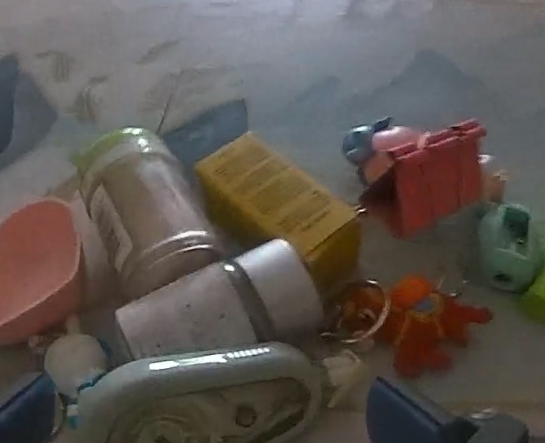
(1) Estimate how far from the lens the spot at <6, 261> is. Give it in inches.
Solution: Around 9.8 in.
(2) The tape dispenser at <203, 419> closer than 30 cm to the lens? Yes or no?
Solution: Yes.
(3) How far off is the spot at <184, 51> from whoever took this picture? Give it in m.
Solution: Around 0.371 m.
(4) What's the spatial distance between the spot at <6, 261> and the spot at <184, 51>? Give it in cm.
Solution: Around 18.5 cm.
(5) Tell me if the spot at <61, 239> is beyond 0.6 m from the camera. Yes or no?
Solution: No.
